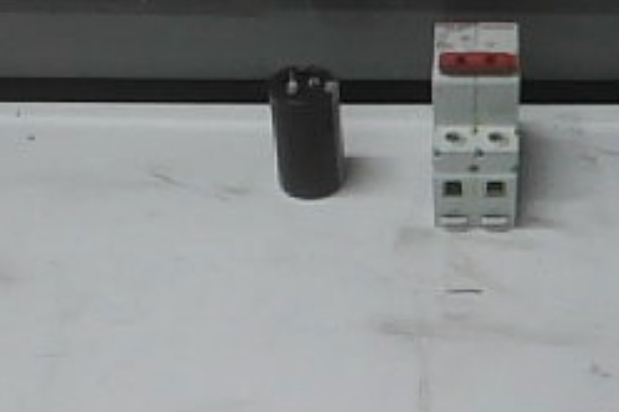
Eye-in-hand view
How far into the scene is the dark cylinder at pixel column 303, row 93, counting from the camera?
It's 50.6 cm away.
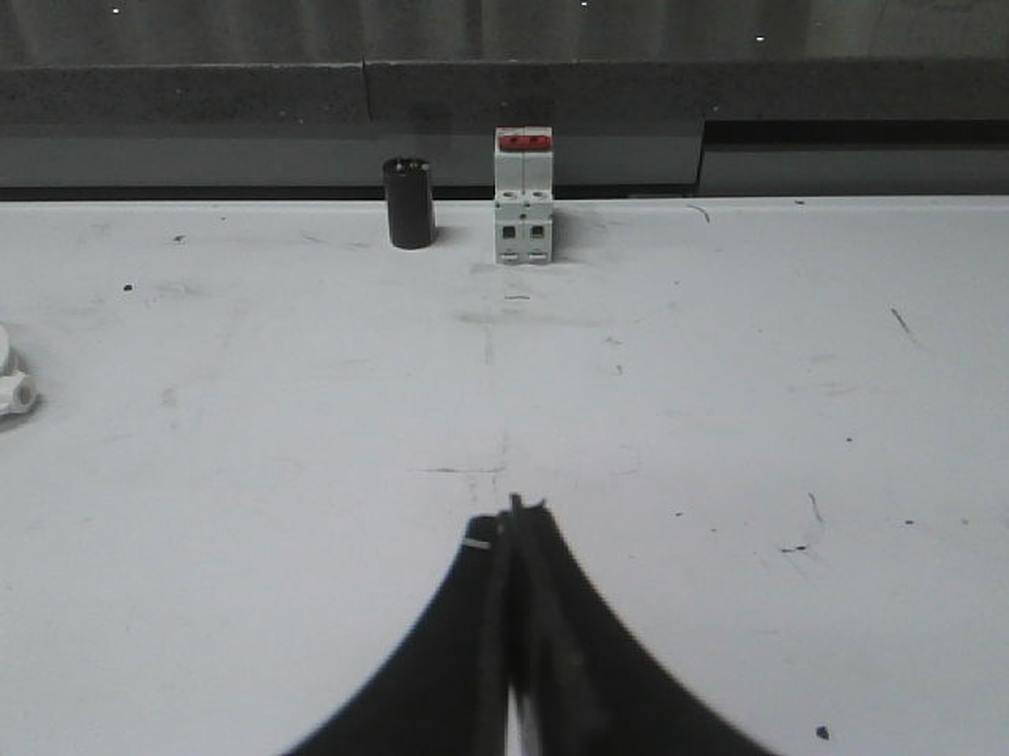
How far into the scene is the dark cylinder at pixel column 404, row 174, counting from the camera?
It's 47.1 cm away.
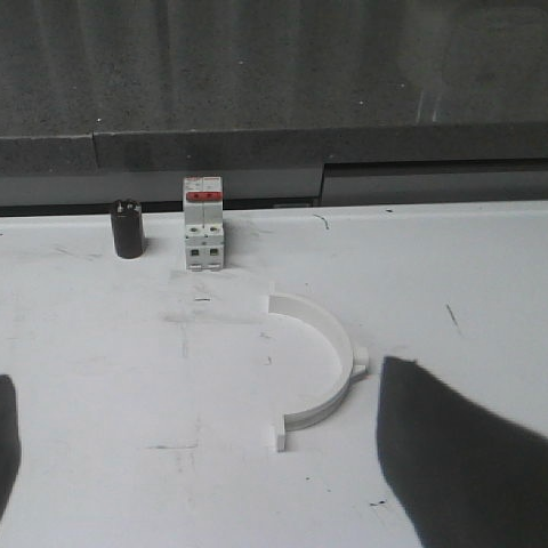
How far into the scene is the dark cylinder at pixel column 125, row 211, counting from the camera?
It's 51.1 cm away.
